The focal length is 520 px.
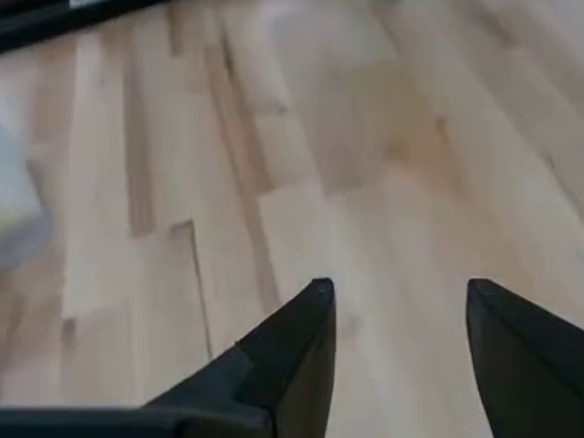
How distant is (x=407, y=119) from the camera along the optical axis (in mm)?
356

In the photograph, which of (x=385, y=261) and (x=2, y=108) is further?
(x=2, y=108)

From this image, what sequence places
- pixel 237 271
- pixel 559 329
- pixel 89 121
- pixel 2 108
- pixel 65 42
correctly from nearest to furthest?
pixel 559 329 → pixel 237 271 → pixel 89 121 → pixel 2 108 → pixel 65 42

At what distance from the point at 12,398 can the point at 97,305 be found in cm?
6.5

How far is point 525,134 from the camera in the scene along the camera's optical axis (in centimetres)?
32.4

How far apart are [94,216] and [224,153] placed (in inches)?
3.88

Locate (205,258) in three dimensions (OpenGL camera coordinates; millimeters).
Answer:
(-52, -24, -332)

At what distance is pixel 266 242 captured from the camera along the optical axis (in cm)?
32.7

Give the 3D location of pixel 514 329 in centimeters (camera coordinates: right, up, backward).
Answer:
(3.4, -1.7, -7.7)

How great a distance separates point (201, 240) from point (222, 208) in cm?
2.6

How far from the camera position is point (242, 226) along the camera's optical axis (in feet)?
1.115

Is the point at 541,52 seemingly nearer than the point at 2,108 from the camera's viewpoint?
Yes

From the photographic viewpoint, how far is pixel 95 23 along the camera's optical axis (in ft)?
1.731

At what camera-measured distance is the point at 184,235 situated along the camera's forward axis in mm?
347

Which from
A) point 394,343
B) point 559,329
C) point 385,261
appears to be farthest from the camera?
point 385,261

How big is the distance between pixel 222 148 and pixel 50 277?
0.460ft

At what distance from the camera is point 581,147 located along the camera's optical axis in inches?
12.08

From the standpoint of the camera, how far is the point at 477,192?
308mm

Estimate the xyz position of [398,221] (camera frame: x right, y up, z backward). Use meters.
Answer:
(0.065, -0.001, -0.311)

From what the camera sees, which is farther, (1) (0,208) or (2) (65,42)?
(2) (65,42)

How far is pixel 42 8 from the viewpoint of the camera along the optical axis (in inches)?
21.28

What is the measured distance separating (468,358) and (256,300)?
0.401 ft

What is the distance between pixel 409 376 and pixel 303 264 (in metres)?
0.091
